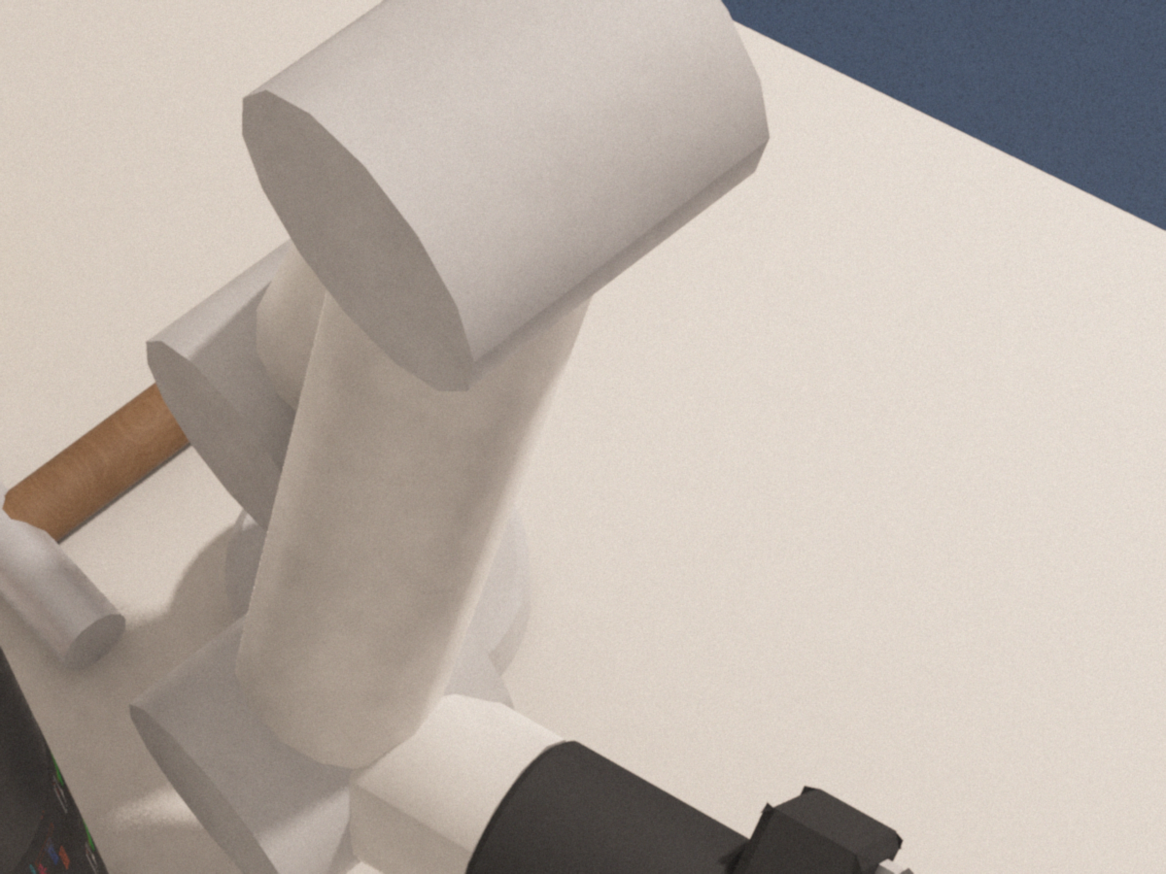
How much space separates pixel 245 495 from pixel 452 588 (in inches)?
5.41

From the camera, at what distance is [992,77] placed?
208.8cm

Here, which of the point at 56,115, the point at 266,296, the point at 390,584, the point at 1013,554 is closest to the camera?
the point at 390,584

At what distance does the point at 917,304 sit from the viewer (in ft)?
3.403

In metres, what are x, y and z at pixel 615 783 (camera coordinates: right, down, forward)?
(0.009, 0.100, 0.792)

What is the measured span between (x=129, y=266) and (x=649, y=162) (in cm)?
49.7

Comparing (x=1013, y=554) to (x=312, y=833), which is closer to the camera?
(x=312, y=833)

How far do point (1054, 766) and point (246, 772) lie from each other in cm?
30.3

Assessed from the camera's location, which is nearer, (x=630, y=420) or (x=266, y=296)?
(x=266, y=296)

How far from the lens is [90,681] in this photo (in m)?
0.967

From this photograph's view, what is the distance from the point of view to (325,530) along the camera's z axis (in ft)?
2.319

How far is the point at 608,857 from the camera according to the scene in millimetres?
773

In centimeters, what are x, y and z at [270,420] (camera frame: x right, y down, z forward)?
(-8.9, -0.5, 78.7)

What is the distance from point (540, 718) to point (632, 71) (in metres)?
0.412

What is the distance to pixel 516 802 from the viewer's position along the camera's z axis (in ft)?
2.571

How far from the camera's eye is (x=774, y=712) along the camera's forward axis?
95.7 centimetres

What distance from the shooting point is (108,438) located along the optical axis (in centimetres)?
98.5

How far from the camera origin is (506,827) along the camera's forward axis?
30.76 inches

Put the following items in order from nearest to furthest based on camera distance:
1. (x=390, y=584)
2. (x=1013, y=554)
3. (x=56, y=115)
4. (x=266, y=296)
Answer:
1. (x=390, y=584)
2. (x=266, y=296)
3. (x=1013, y=554)
4. (x=56, y=115)

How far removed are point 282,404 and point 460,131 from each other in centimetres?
23.1

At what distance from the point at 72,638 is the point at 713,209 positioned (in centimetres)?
29.7

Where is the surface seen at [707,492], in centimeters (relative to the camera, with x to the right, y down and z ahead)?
(4.5, 2.0, 99.9)

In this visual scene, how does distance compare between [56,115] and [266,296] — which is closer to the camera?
[266,296]
